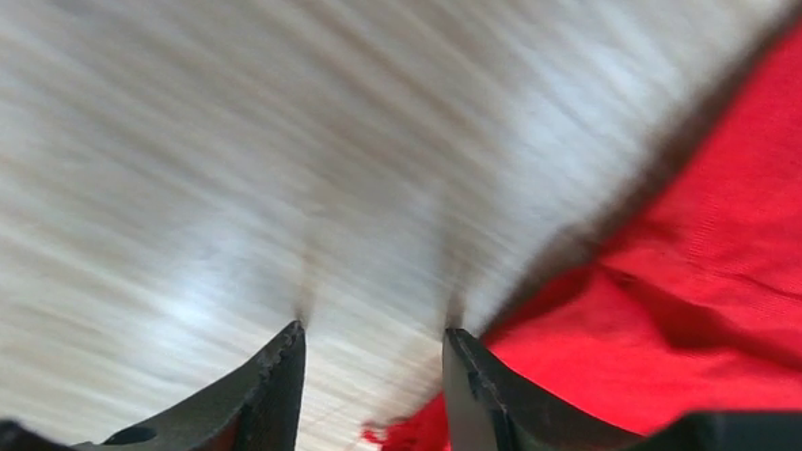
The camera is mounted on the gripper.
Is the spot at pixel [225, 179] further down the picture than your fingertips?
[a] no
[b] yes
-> a
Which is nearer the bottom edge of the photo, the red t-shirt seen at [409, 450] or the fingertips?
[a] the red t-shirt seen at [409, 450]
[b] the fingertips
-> a
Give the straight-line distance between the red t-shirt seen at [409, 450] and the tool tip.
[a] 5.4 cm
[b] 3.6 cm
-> a
